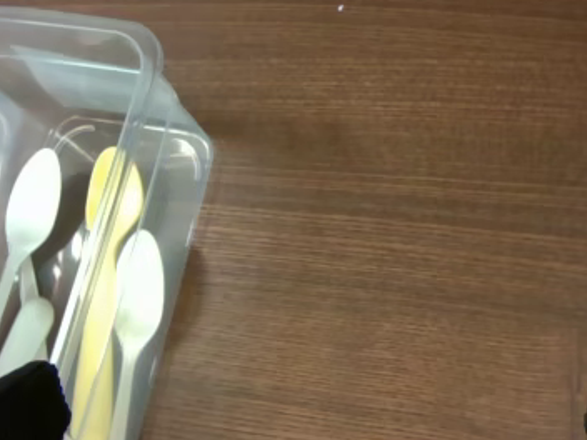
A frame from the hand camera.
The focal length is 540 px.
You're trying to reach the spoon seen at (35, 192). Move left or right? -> left
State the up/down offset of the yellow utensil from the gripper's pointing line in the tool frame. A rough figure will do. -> down by 6 inches
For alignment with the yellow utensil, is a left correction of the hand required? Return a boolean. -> true
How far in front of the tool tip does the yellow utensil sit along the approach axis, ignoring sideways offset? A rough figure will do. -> approx. 5 inches
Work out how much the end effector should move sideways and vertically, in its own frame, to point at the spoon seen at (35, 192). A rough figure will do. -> left by 7 inches; down by 2 inches
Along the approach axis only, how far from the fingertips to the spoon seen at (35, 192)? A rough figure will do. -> approx. 8 inches
